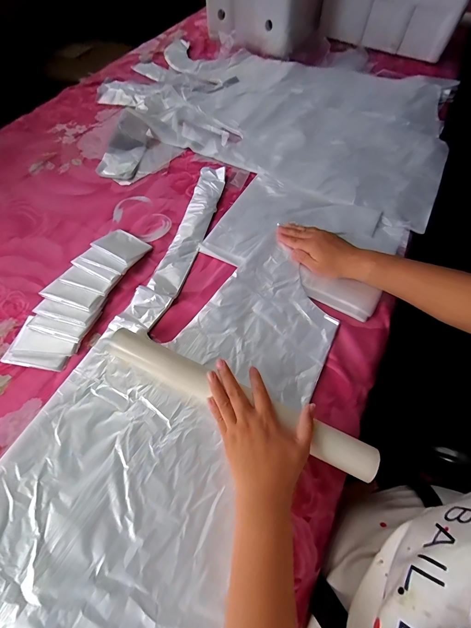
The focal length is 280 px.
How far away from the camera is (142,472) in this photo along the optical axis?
0.336 m

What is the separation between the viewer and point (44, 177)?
0.580 meters

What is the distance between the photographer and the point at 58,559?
11.67 inches

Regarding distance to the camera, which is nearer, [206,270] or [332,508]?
[332,508]

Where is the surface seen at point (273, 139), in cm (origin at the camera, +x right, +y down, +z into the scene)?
(8.7, -39.6, 63.8)

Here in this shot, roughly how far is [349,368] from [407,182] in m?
0.426

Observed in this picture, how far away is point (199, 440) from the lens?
14.00 inches

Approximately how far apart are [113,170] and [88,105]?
266 millimetres

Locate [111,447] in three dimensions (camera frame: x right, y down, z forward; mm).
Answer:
(-154, 166, 349)

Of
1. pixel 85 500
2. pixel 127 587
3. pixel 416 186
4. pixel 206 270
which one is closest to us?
pixel 127 587

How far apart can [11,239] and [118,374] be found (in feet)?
1.124

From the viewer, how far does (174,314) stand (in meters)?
0.444

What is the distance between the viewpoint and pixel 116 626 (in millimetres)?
274

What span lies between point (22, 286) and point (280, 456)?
471 millimetres

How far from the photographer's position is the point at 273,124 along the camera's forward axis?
25.79 inches

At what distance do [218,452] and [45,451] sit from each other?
0.211 m

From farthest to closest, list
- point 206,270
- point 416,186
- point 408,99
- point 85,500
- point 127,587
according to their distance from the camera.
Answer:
point 408,99
point 416,186
point 206,270
point 85,500
point 127,587

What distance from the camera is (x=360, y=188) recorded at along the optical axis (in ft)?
1.864

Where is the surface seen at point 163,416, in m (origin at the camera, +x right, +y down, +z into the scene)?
(-0.093, 0.134, 0.367)

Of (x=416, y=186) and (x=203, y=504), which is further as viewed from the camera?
(x=416, y=186)

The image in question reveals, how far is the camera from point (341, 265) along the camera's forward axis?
432mm

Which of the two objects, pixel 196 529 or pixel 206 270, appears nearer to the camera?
pixel 196 529

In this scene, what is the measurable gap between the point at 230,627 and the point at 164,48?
3.930 feet
